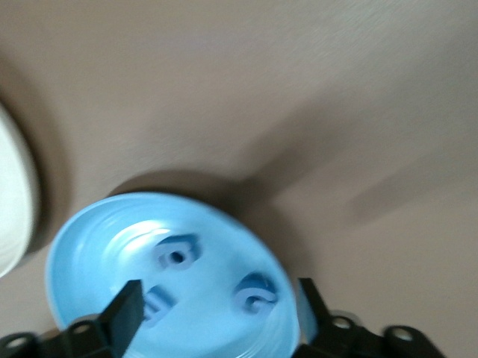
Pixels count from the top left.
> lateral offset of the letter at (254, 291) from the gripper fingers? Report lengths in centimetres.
right: 2.0 cm
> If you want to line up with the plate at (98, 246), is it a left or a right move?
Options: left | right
left
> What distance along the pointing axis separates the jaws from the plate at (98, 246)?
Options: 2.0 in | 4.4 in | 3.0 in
2.0 in
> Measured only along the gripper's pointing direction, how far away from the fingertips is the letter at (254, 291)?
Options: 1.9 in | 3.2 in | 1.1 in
1.1 in
